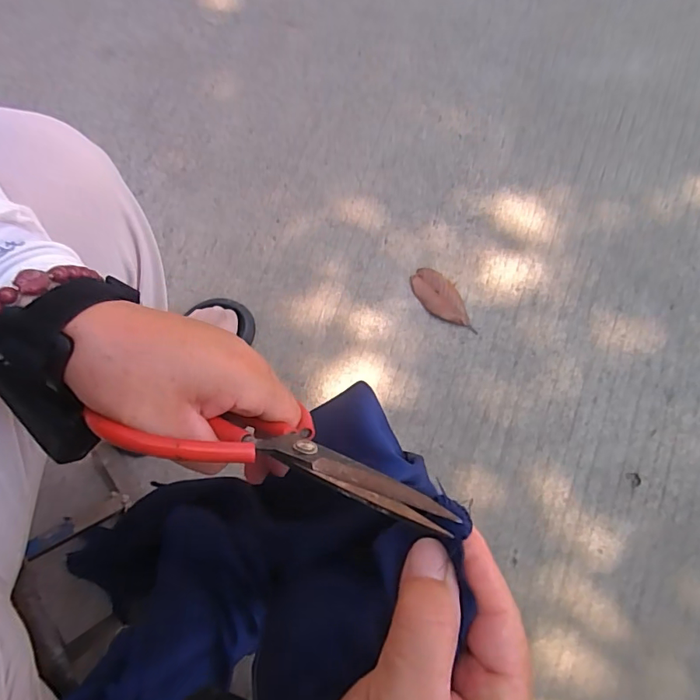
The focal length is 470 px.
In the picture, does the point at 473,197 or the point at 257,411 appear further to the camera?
the point at 473,197

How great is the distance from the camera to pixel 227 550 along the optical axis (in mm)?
437

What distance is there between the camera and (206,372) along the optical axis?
22.1 cm

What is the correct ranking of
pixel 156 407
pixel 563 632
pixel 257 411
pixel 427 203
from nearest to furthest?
pixel 156 407
pixel 257 411
pixel 563 632
pixel 427 203

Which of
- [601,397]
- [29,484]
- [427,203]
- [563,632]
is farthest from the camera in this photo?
[427,203]

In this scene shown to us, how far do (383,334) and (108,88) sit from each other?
0.694 metres

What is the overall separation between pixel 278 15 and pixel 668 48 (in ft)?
2.346

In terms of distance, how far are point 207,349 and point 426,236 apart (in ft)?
2.081

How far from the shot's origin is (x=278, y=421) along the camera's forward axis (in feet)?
0.833

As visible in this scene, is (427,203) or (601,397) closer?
(601,397)

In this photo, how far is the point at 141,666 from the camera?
383 mm

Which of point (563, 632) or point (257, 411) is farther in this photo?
point (563, 632)

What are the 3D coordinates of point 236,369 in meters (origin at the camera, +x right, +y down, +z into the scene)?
(-0.055, 0.009, 0.229)

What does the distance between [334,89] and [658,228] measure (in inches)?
24.06

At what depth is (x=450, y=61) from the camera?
2.904 feet

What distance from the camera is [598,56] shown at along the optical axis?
0.887 m

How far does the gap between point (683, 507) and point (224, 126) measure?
0.980 m

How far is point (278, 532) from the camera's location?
1.228 ft

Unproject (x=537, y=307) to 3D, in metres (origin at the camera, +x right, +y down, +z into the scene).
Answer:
(0.303, -0.069, 0.767)

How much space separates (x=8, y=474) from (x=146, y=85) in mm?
786

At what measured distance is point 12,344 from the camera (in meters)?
0.215

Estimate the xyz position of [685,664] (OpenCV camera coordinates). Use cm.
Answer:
(46.6, 43.7, 65.6)

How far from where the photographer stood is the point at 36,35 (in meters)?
0.921
